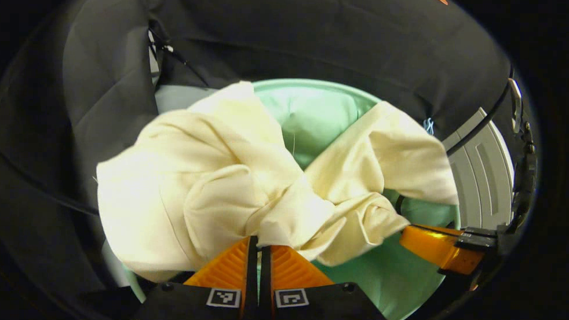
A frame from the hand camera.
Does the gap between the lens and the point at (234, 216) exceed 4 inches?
yes
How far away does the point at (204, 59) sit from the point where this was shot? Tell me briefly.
24.3 inches.
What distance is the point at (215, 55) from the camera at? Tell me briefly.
Maybe 23.8 inches.
